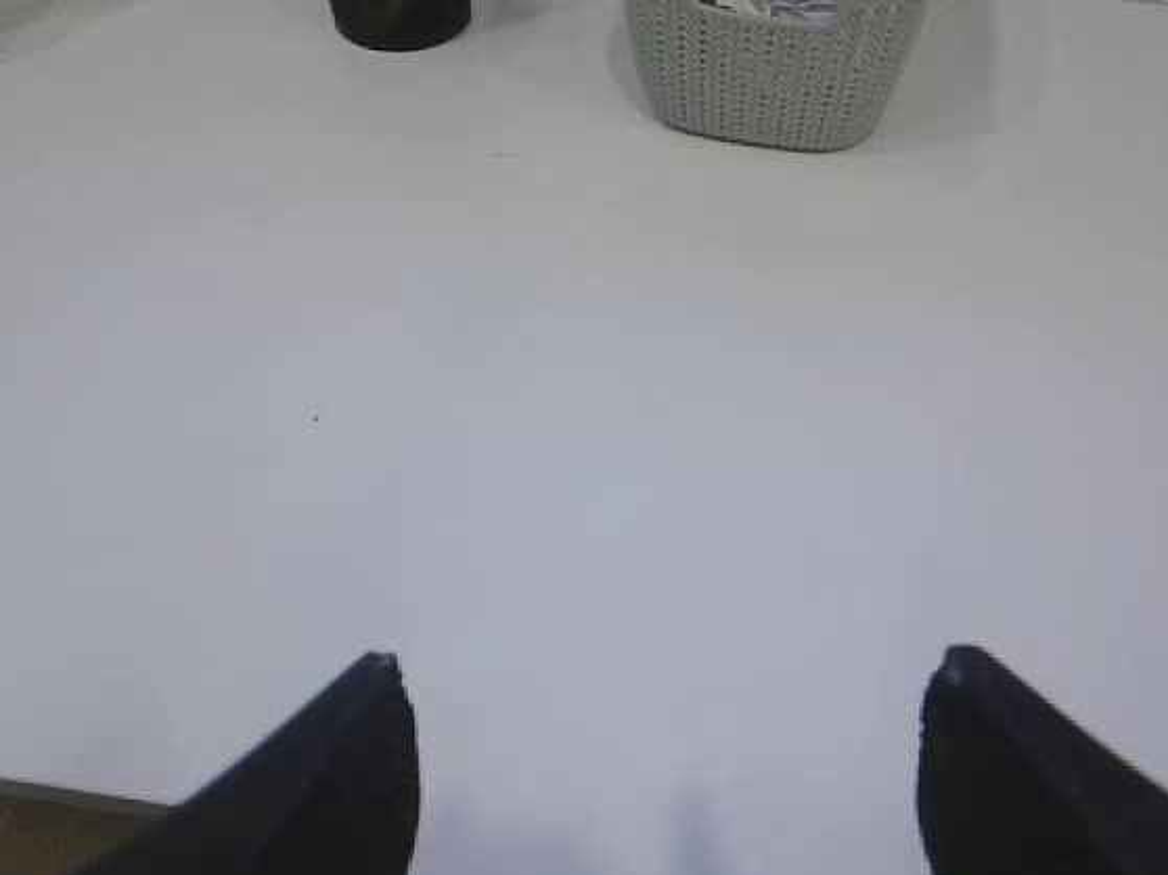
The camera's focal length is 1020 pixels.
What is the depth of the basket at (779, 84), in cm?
51.0
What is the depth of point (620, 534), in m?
0.385
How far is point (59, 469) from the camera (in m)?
0.395
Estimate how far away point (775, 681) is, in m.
0.349
